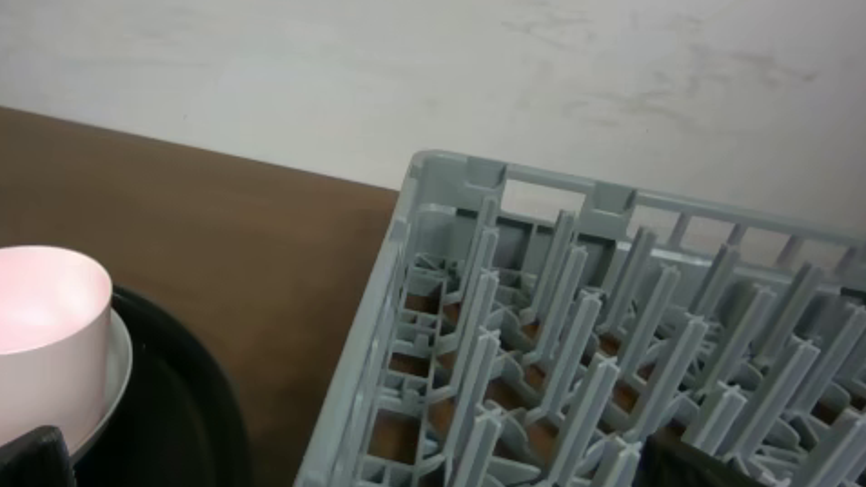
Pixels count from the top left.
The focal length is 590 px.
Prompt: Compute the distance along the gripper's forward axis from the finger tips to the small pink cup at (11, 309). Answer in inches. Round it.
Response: Approx. 7 in

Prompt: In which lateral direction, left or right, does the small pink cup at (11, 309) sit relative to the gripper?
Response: Left

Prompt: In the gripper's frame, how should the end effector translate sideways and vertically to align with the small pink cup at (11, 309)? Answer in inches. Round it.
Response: 6 in to the left, then 3 in down

